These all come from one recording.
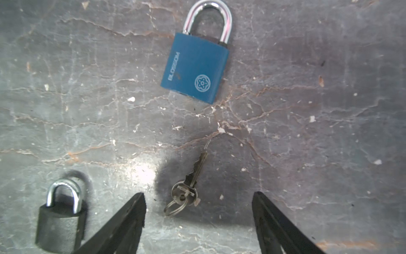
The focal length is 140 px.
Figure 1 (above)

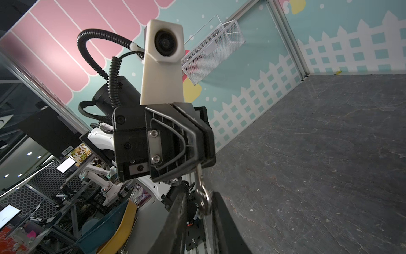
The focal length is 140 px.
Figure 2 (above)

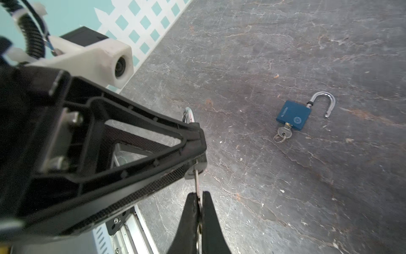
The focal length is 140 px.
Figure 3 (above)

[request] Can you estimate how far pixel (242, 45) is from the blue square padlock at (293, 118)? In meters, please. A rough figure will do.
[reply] 0.20
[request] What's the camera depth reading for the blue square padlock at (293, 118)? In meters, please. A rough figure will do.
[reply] 0.22
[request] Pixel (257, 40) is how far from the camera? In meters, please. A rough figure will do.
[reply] 0.32
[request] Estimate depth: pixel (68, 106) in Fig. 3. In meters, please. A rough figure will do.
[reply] 0.07
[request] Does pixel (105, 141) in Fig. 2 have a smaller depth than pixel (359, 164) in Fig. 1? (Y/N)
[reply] N
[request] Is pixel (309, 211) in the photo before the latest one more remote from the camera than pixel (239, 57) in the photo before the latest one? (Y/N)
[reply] N
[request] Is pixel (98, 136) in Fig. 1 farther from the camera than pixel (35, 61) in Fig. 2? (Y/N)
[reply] N
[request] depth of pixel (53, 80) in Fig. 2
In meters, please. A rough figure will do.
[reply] 0.62
